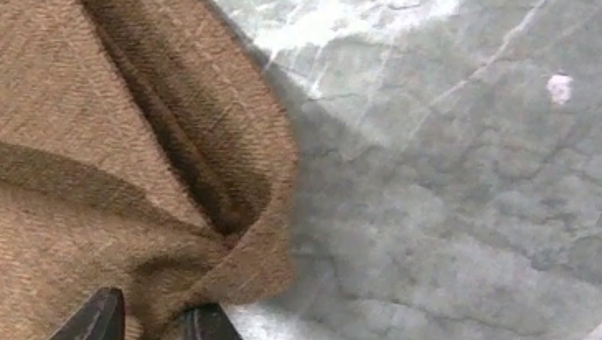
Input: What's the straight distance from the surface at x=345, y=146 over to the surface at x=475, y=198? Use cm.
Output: 2.7 cm
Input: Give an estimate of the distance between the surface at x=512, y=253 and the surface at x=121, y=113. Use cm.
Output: 8.5 cm
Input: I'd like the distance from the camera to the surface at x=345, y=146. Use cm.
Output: 14.7 cm
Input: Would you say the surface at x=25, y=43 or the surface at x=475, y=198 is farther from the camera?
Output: the surface at x=25, y=43
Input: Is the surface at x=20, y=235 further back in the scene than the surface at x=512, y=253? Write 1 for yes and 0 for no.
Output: 1
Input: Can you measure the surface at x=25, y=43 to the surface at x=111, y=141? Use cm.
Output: 3.5 cm
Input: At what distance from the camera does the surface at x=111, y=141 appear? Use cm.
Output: 16.0 cm
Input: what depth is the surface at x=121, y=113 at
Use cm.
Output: 15.7 cm
